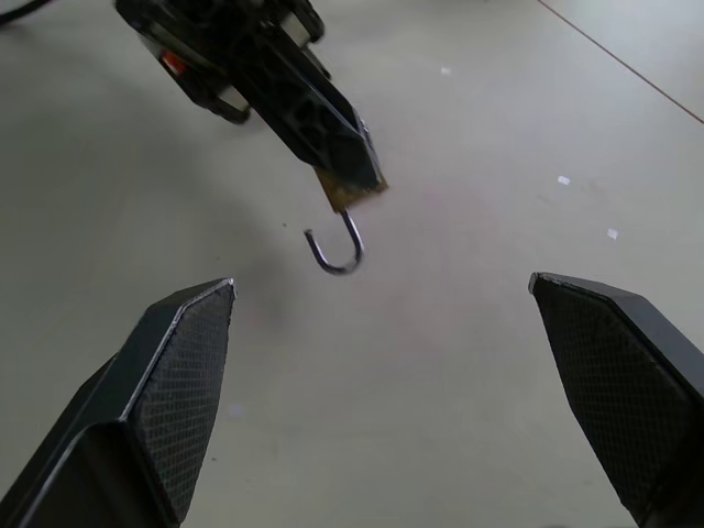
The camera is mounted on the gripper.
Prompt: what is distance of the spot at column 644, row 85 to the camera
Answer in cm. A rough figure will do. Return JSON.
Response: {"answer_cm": 24}

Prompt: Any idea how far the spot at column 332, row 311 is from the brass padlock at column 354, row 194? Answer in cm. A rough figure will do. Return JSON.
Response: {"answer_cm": 5}

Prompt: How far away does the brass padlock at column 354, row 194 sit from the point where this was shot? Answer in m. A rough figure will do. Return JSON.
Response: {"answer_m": 0.16}

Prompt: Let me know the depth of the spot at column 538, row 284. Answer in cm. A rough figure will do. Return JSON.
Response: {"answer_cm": 10}

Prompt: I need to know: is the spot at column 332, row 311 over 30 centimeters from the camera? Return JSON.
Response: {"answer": false}

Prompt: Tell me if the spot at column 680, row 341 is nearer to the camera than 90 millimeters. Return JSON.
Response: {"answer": true}

